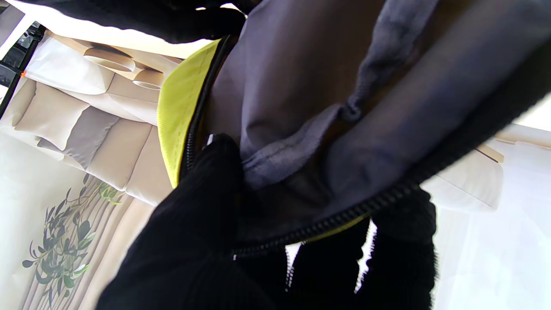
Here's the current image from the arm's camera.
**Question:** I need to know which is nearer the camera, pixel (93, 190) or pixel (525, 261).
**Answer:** pixel (525, 261)

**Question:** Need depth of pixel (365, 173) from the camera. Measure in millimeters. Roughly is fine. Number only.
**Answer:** 79

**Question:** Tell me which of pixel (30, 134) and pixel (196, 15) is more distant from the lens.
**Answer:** pixel (30, 134)

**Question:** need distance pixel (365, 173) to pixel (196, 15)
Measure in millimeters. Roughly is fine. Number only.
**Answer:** 142

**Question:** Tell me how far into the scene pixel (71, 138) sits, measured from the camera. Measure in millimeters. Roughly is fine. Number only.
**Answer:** 796

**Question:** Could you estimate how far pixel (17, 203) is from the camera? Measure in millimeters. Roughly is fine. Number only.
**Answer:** 736

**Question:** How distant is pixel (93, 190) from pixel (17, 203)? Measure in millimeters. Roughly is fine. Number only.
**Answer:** 297

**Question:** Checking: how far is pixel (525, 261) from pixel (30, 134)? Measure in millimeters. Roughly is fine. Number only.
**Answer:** 1377

